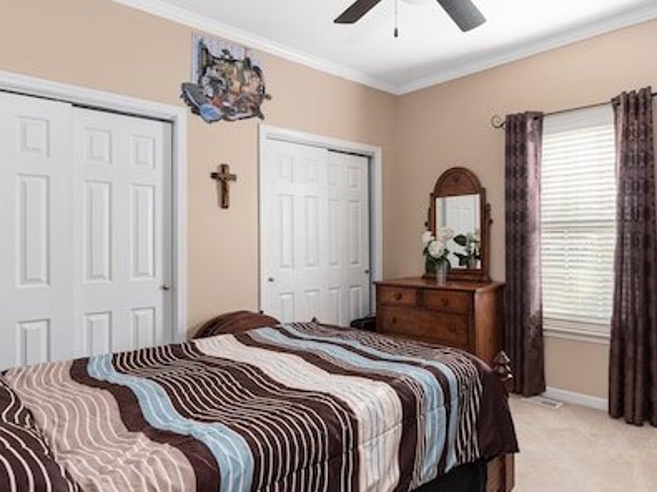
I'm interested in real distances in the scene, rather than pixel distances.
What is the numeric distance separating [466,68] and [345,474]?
3.56 metres

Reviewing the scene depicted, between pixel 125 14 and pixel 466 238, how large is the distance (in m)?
2.85

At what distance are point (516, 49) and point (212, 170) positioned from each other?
2.50 m

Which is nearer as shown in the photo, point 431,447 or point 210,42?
point 431,447

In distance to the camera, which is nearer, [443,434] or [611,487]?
[443,434]

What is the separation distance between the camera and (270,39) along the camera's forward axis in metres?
3.65

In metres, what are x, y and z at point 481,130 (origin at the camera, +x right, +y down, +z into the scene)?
(1.30, -0.98, 3.84)

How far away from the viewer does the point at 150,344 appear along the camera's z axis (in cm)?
333

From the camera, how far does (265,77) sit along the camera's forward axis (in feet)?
12.2

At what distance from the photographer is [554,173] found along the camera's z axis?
11.1ft

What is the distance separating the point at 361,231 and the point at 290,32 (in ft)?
6.01

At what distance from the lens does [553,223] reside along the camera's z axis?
3404 mm

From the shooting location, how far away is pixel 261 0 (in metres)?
3.07

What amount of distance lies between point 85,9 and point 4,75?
60 centimetres

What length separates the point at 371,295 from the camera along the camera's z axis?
4.58m

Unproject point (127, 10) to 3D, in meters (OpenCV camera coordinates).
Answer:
(-1.20, -1.45, 3.11)

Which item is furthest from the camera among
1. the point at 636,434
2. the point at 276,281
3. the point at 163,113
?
the point at 276,281

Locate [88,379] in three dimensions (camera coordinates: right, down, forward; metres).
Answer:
(-0.86, 0.49, 1.93)

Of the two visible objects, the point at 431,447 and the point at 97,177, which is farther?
the point at 97,177

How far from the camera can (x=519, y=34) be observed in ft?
10.7

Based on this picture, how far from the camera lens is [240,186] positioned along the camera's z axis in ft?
11.9

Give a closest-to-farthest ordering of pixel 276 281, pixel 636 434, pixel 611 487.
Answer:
pixel 611 487, pixel 636 434, pixel 276 281

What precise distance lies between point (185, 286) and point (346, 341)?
1487mm
